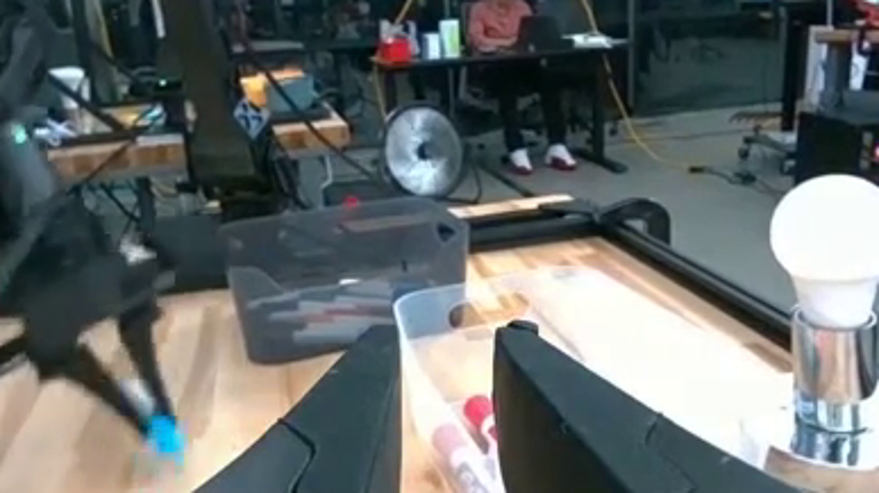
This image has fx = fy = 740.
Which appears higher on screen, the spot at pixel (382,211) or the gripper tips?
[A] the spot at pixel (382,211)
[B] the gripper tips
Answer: A
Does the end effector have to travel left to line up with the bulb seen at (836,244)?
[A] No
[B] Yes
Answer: A
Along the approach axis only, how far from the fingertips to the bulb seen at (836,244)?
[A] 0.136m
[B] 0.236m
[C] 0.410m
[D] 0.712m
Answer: B
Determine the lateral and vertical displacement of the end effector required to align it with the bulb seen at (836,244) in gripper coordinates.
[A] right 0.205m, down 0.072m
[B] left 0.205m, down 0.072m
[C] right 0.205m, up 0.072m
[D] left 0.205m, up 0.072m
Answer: A
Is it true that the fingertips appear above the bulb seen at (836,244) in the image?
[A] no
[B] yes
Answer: A
